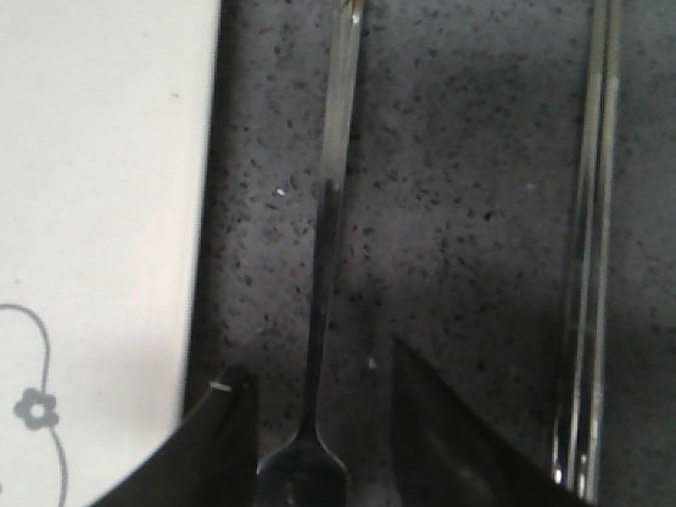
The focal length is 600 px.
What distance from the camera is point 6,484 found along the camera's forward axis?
0.16 m

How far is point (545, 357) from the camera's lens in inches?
6.68

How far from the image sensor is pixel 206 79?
0.528ft

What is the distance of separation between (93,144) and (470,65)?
4.26 inches

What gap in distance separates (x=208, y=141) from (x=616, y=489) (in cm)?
14.7

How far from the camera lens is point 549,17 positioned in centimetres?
17.3

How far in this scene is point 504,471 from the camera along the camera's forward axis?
7.7 cm

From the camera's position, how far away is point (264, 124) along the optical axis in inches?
6.61

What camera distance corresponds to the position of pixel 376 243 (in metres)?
0.17

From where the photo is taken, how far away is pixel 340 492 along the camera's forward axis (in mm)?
153

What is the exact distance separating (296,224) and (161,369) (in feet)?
0.18

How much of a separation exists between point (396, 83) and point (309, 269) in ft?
0.19

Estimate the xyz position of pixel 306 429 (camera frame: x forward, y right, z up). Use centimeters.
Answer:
(16.2, -0.9, -4.7)

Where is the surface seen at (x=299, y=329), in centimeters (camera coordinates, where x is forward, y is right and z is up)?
(16.7, -1.1, -2.1)

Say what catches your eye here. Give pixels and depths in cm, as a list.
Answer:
- fork (325, 269): 16.7 cm
- chopsticks (592, 232): 17.1 cm
